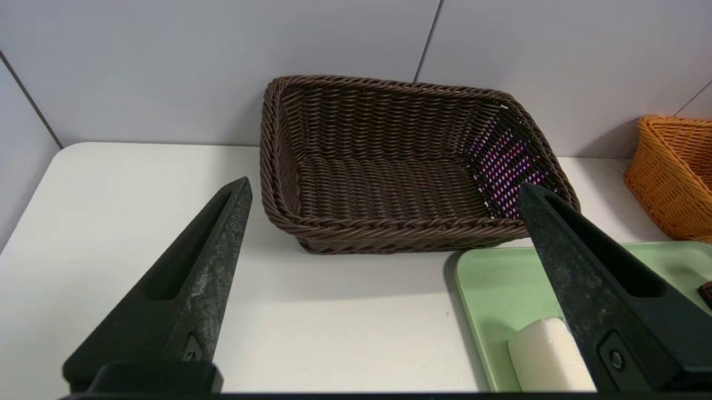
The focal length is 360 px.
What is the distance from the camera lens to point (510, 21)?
1.210 feet

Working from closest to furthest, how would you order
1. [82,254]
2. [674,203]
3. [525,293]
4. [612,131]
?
[82,254], [525,293], [674,203], [612,131]

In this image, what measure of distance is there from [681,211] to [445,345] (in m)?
0.369

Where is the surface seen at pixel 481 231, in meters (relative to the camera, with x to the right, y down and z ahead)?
(0.106, 0.025, 0.301)

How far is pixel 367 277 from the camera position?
0.366 metres

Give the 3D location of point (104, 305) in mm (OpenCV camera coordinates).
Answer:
(-218, 89, 307)

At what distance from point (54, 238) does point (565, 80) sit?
585mm

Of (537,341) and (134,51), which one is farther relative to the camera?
(134,51)

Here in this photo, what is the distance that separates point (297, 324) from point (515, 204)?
0.885 feet

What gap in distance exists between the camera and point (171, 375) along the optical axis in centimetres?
5.8

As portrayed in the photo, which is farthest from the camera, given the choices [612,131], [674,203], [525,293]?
[612,131]

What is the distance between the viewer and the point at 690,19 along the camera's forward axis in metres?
0.394

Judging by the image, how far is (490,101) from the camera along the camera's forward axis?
1.403ft

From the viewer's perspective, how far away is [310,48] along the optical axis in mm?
364

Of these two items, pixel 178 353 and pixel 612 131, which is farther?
pixel 612 131

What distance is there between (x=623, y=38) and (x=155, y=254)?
553 millimetres

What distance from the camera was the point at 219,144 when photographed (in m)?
0.447

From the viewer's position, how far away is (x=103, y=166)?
398 mm

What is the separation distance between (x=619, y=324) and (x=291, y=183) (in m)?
0.332

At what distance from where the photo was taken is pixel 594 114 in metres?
0.491

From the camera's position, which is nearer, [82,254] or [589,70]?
[82,254]

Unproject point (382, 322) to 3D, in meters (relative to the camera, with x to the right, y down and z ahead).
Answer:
(0.026, 0.114, 0.339)
